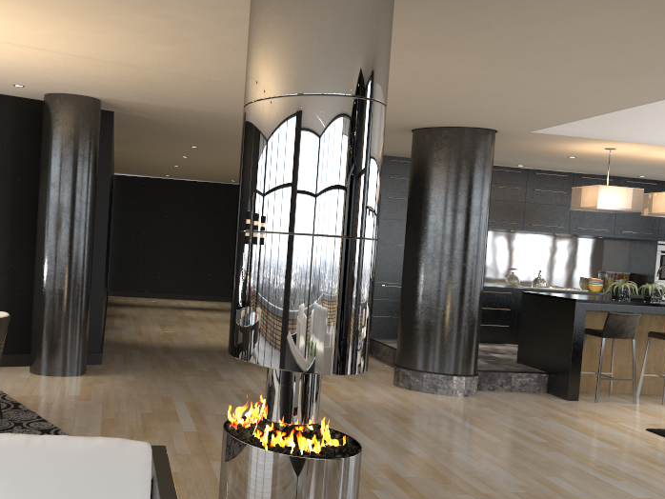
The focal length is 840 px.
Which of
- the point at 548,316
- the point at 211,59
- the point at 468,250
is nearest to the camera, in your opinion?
the point at 211,59

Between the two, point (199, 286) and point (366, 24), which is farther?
point (199, 286)

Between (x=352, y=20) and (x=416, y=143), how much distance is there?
544 centimetres

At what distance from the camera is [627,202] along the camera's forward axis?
30.7ft

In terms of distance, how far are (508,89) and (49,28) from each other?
3.42m

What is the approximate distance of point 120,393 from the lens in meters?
7.40

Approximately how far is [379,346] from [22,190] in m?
5.03

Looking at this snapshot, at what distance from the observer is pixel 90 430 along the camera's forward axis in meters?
5.92

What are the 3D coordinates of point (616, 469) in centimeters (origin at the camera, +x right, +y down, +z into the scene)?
(201, 156, 603)

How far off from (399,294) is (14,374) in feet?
18.1

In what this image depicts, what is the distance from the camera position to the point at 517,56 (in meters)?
5.53

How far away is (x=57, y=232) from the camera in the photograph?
26.2 ft

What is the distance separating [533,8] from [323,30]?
1416mm

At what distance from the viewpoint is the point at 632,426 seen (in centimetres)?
775

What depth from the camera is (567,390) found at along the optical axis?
8.92 m

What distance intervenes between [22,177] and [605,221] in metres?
8.17

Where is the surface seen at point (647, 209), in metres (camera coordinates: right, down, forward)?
(3.60, -0.46, 9.92)

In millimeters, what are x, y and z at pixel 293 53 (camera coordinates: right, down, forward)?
(-168, -839, 3645)

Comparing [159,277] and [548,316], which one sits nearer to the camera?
[548,316]

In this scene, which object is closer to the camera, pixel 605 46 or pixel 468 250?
pixel 605 46

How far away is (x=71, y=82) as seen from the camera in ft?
24.2

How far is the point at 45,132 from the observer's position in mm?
8059

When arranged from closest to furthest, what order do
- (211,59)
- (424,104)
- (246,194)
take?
(246,194) → (211,59) → (424,104)
